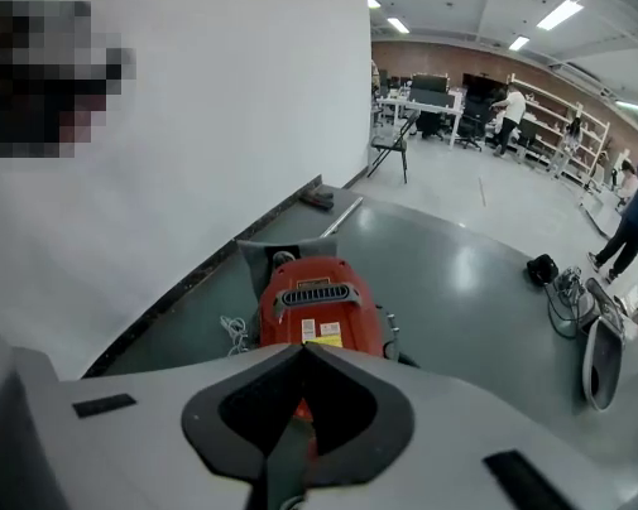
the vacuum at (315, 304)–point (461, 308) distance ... 30.4 inches
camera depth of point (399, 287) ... 32.1 inches
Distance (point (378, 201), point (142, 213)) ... 52.4 inches
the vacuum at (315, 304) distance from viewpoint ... 11.6 inches
